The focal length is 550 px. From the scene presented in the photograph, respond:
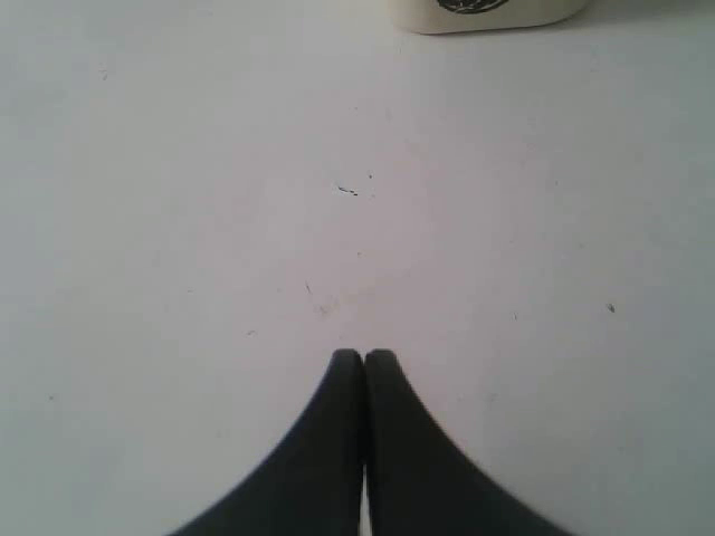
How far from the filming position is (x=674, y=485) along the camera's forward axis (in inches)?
7.50

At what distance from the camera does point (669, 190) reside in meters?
0.279

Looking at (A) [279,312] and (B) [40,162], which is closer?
(A) [279,312]

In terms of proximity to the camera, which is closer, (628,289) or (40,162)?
(628,289)

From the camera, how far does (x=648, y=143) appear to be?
11.92 inches

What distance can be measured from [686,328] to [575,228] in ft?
0.218

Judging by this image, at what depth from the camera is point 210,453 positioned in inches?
8.70

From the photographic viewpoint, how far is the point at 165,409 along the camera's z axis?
23.7cm

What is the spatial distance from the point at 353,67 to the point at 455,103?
87mm

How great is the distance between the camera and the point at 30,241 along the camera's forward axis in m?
0.320

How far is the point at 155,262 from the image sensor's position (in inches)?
11.61

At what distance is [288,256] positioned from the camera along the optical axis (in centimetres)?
28.5

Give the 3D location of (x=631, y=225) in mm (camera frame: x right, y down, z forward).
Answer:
(133, -9, 268)

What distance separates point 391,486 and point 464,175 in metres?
0.253

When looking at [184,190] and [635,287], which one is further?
[184,190]

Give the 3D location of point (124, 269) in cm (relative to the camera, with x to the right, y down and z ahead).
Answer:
(-12.3, 1.4, 29.5)

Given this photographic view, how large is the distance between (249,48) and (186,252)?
0.210m
